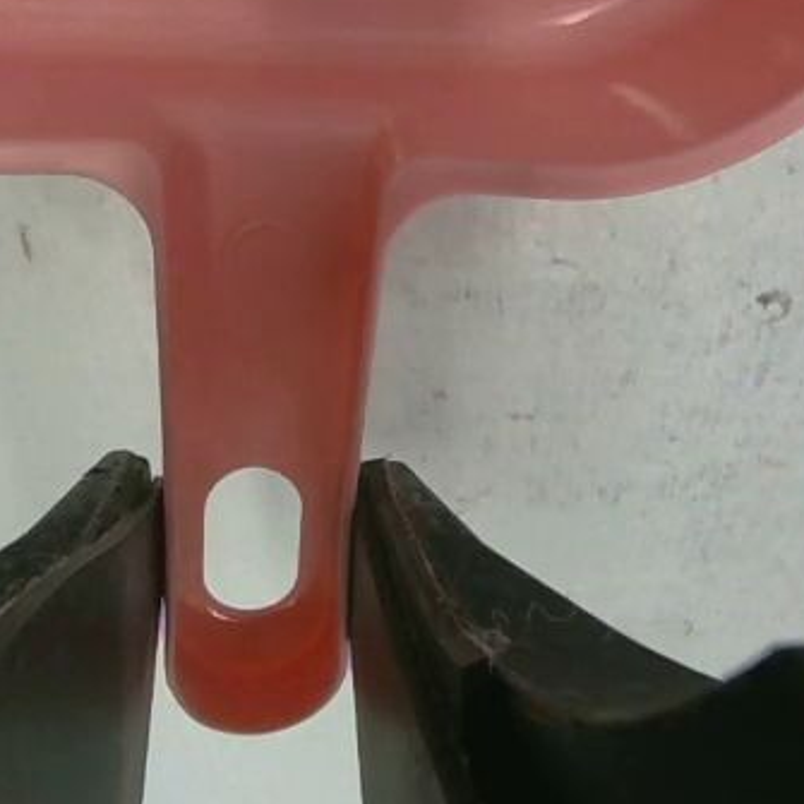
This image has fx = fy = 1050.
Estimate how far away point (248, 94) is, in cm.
12.3
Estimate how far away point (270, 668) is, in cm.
14.1
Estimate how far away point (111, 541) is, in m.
0.104
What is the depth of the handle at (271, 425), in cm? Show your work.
Actual size ≈ 2.4 cm
Endpoints: (165, 416), (361, 433)
Apparent size = √((361 - 165)² + (433 - 416)²) = 197 px
Distance from the camera = focal length · actual size / apparent size = 1050 · 2.4 / 197 = 12.8 cm
